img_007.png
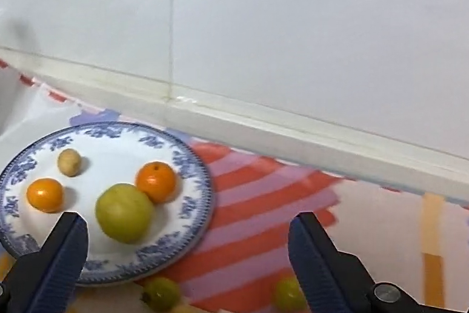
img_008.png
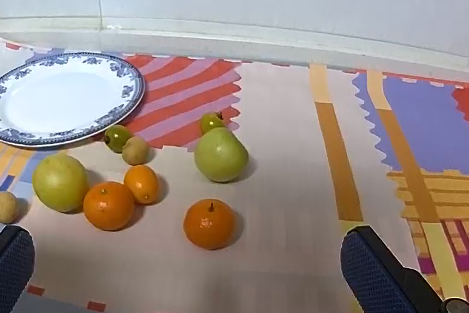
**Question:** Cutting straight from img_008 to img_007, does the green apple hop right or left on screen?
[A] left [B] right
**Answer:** A

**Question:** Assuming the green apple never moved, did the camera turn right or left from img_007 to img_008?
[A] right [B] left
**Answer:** B

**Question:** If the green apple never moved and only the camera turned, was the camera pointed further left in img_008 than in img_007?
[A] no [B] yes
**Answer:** B

